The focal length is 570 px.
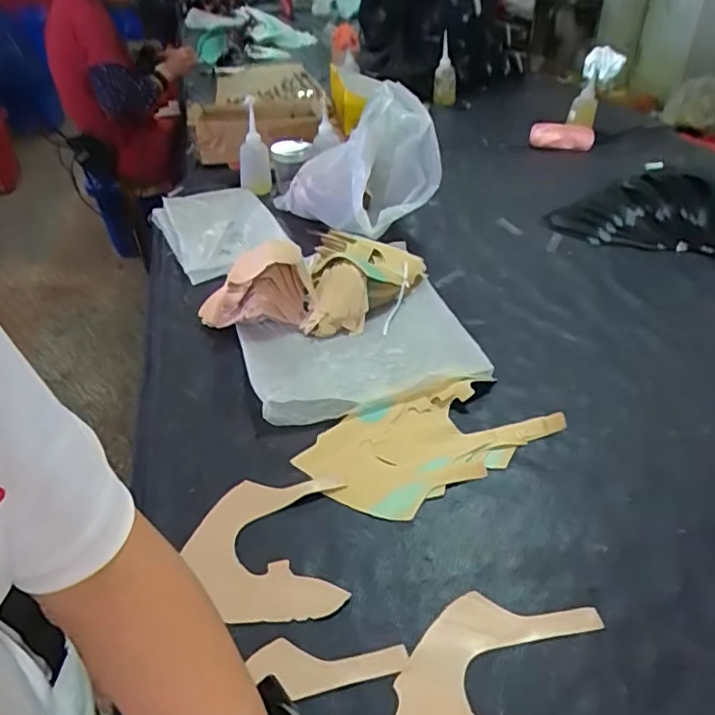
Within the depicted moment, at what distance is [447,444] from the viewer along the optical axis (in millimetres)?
626

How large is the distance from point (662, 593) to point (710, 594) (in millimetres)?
40

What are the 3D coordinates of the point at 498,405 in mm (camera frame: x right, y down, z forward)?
(169, 57, 684)

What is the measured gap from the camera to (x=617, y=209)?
0.990 m

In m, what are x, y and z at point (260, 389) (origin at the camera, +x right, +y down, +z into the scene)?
(-0.113, 0.038, 0.664)

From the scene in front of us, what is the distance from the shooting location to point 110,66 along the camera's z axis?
1.647 metres

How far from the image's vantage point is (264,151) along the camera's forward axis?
3.841ft

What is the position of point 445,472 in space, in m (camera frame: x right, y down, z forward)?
(0.092, 0.120, 0.596)

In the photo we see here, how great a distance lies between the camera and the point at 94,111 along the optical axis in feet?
6.005

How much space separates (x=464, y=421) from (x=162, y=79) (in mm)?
1644

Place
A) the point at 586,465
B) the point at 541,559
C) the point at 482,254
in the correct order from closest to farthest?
the point at 541,559 → the point at 586,465 → the point at 482,254

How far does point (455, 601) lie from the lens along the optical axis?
19.18 inches

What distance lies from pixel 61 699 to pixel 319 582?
20.9 centimetres

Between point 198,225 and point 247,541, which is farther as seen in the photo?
point 198,225

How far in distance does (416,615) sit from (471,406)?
0.267 metres

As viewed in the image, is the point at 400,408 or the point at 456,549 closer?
the point at 456,549

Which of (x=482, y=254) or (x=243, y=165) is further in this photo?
(x=243, y=165)

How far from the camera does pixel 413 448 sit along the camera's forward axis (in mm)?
627

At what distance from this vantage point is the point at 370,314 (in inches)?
31.98

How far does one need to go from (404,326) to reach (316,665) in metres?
0.463

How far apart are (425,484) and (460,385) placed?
14.5 cm

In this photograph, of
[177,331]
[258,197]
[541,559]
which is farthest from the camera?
[258,197]

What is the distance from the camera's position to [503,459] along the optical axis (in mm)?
608
